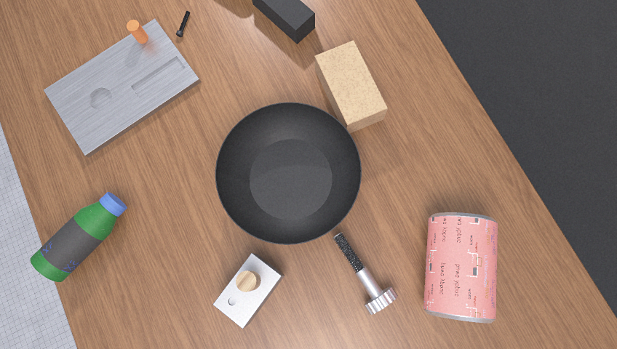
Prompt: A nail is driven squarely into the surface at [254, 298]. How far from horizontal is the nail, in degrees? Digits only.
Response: 90

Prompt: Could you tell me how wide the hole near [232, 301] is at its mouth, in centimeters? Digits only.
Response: 1

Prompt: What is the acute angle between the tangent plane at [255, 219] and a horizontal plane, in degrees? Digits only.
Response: 44

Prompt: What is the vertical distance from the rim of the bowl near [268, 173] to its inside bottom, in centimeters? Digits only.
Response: 4

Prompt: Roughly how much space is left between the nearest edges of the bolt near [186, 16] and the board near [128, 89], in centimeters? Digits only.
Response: 1

